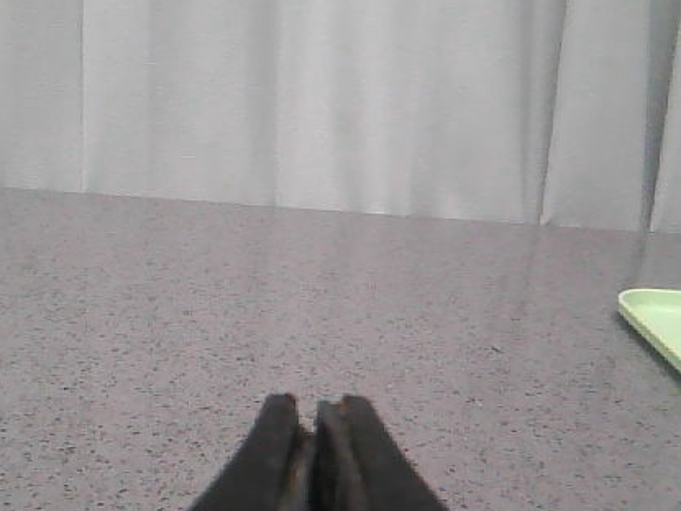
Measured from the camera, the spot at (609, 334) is 50 cm away.
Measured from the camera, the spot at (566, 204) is 79 cm away.
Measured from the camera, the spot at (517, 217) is 79 cm away.
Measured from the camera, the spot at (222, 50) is 74 cm away.
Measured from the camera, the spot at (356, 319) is 49 cm away.
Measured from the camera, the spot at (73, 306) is 48 cm away.
